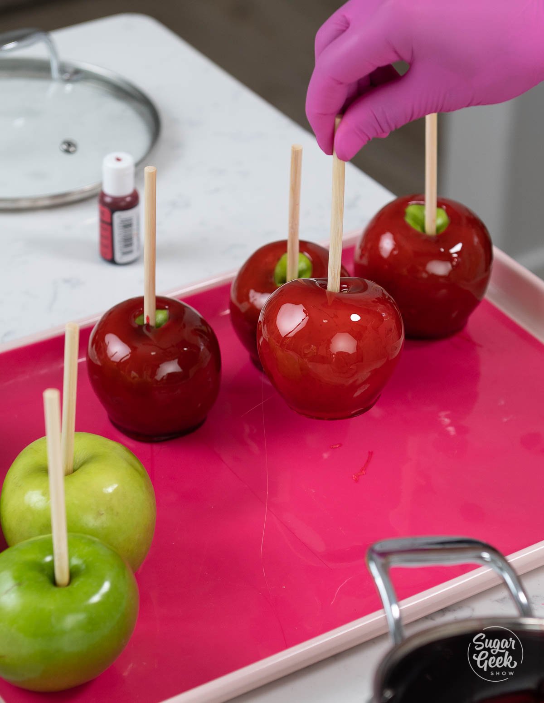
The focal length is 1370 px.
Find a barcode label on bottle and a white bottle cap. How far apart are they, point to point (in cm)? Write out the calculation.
Barcode label on bottle: at (126, 236), depth ≈ 97.3 cm
White bottle cap: at (118, 173), depth ≈ 94.2 cm
Offset in the image plane ≈ 4.0 cm
Depth offset = 97.3 − 94.2 = 3.1 cm
Distance = √(offset in the image plane² + depth offset²) = √(4.0² + 3.1²) = 5.1 cm
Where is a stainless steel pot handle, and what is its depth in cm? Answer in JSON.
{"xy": [435, 557], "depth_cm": 61.6}
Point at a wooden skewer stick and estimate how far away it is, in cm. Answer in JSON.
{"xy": [56, 486], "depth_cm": 63.3}
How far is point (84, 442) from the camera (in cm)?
73.9
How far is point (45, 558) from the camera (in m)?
0.667
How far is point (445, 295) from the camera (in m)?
0.863
